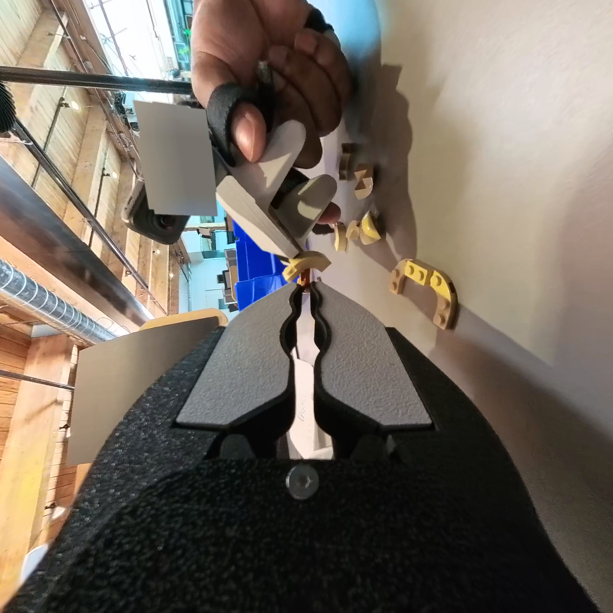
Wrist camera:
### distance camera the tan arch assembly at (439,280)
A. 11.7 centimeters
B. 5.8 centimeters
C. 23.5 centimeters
A. 11.7 centimeters

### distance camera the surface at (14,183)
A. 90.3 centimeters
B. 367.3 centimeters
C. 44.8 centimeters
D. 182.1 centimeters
D. 182.1 centimeters

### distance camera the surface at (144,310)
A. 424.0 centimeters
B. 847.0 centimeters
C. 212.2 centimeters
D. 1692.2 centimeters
A. 424.0 centimeters

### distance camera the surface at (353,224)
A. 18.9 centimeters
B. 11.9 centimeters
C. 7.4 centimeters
A. 18.9 centimeters

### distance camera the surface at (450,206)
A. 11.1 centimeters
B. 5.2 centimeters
A. 11.1 centimeters

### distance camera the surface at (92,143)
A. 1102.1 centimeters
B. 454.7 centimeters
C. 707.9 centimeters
B. 454.7 centimeters

